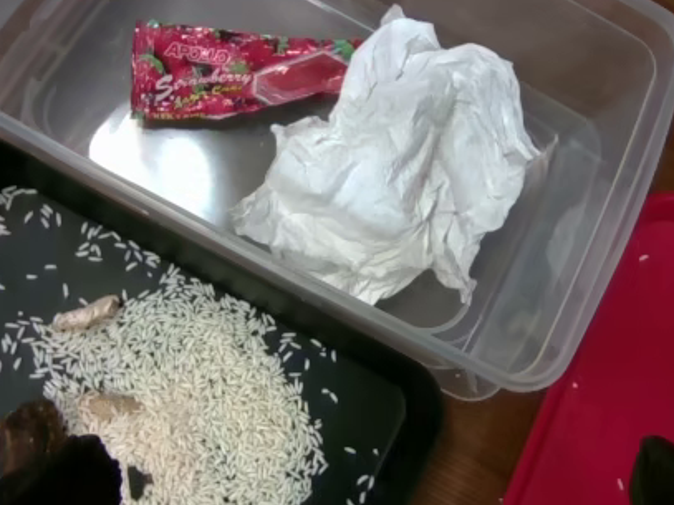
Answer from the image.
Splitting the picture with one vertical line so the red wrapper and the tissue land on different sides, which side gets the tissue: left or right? right
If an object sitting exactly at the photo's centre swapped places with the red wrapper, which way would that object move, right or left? left
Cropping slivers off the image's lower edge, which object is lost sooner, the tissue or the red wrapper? the tissue
